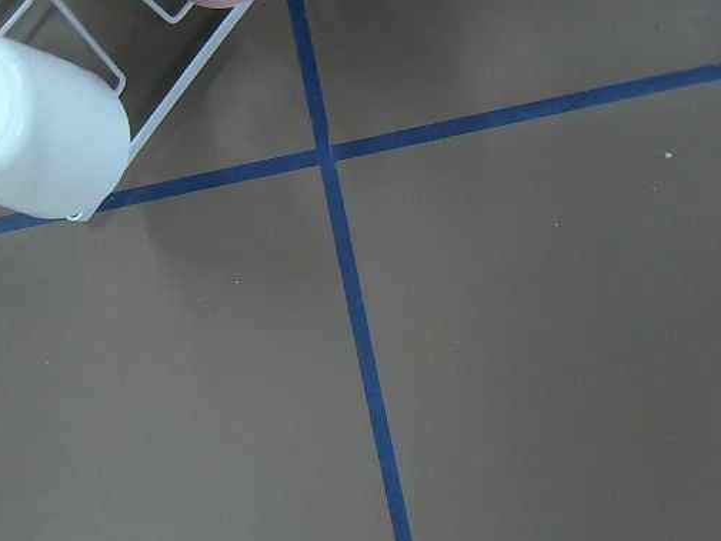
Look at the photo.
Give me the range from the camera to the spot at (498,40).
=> Estimated at 0.411 m.
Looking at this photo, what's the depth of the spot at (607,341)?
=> Depth: 0.414 m.
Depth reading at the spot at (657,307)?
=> About 0.413 m.
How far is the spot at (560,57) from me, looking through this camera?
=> I'd say 0.411 m.
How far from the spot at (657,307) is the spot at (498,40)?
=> It comes to 0.190 m.
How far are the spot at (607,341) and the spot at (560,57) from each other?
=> ~0.176 m
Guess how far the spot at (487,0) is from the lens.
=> Around 0.411 m.
